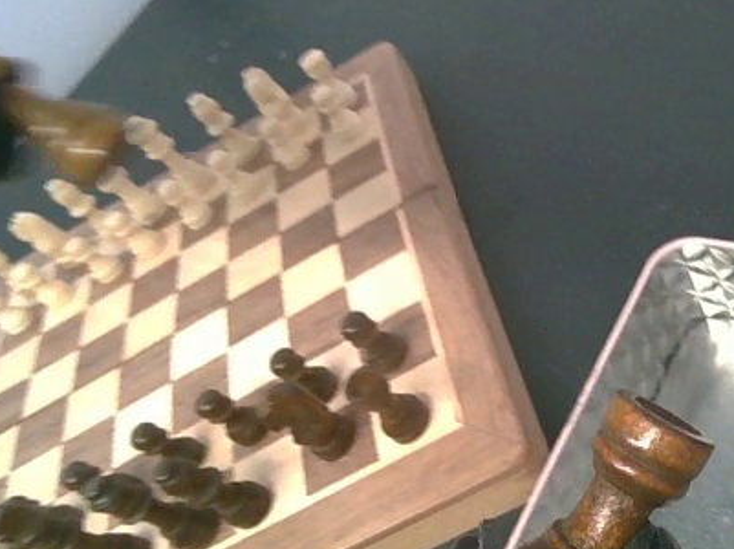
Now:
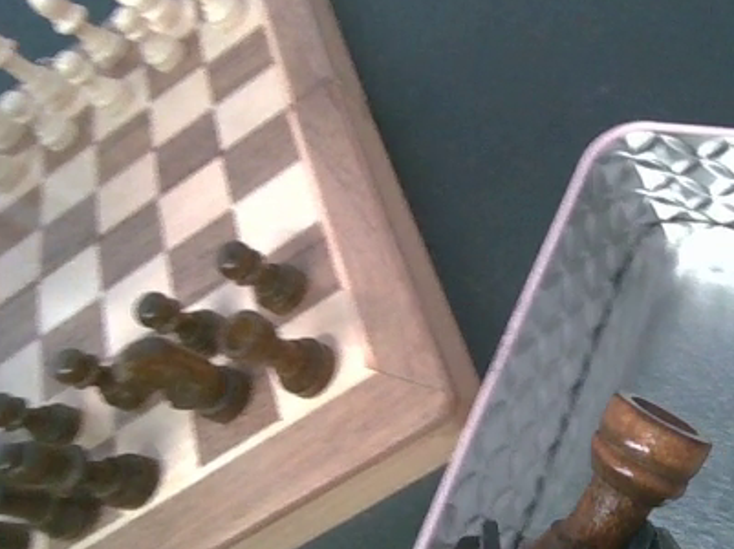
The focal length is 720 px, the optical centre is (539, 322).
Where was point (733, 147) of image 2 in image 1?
out of view
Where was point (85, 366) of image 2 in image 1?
[222, 405]
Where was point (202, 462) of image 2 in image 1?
[309, 492]
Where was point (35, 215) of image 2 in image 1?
[172, 280]
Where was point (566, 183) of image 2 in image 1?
[627, 282]
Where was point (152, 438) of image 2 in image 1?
[267, 470]
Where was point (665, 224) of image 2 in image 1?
[709, 320]
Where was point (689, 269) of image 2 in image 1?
[727, 359]
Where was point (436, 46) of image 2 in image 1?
[521, 163]
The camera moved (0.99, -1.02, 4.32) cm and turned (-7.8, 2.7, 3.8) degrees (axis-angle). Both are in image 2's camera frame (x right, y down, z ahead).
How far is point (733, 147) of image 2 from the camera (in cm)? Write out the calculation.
Same point in image 1: out of view, so can't triangulate
Depth by eye: about 16.3 cm
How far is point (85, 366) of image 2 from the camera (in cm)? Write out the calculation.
Same point in image 1: (222, 405)
Lens distortion: small
Corrected for the turn = (222, 405) rotated by (7.8, -2.7, -3.8) degrees = (187, 330)
Disparity in x = 187 - 85 = 102 px
Pixels from centre = 187 - 539 = -352 px
Depth = (focal length * move right - pixels from centre * move ahead) / disparity = (720 * 0.99 - (-352) * 4.32) / 102 = (712.8 - (-1520.64)) / 102 = 2233.44 / 102 = 21.9 cm
